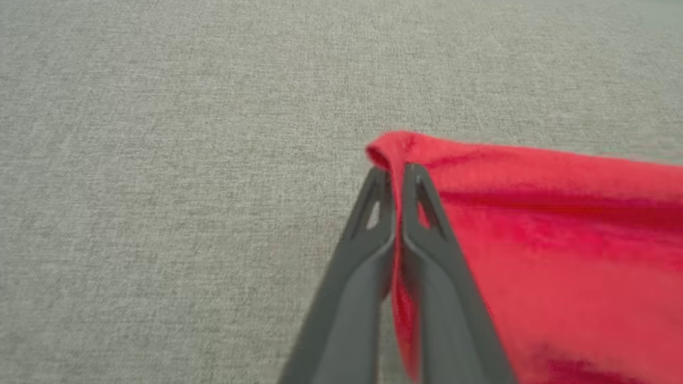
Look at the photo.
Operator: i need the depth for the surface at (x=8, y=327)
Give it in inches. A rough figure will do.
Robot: The camera is 6 inches from the surface at (x=8, y=327).
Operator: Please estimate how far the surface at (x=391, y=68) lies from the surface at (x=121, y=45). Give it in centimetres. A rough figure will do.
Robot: About 14 centimetres.
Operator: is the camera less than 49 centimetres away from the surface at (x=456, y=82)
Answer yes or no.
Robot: Yes
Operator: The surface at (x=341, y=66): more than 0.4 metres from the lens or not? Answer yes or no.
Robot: No
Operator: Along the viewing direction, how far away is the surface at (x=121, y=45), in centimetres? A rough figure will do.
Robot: About 21 centimetres from the camera.
